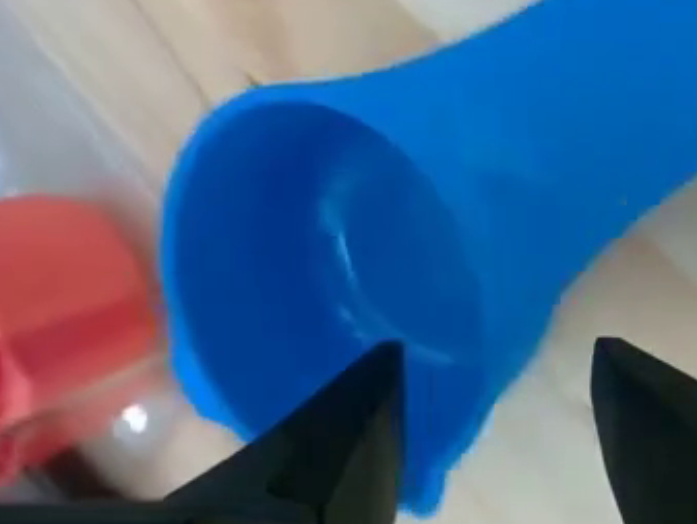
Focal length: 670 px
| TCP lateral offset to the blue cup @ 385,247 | left by 0.022 m |
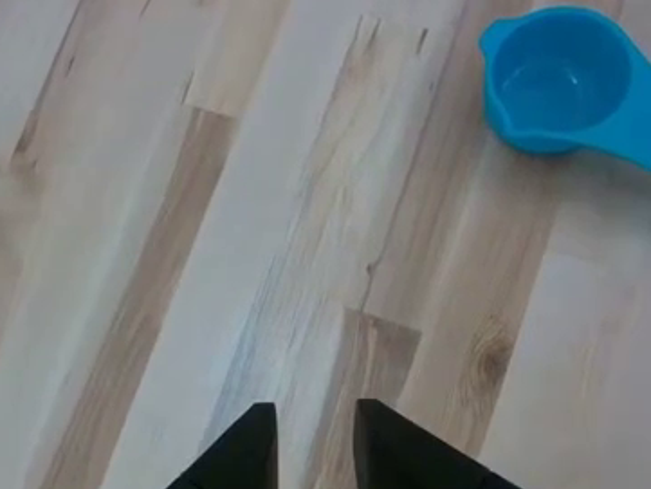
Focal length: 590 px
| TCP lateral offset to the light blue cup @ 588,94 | right by 0.153 m |
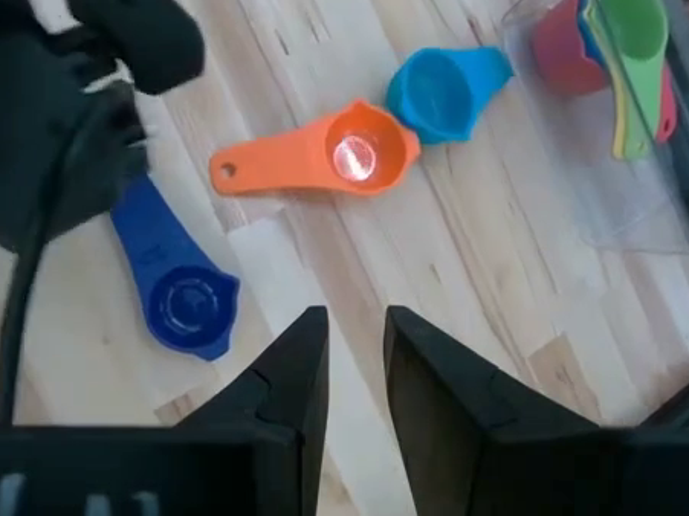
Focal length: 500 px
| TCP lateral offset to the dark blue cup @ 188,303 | left by 0.085 m |
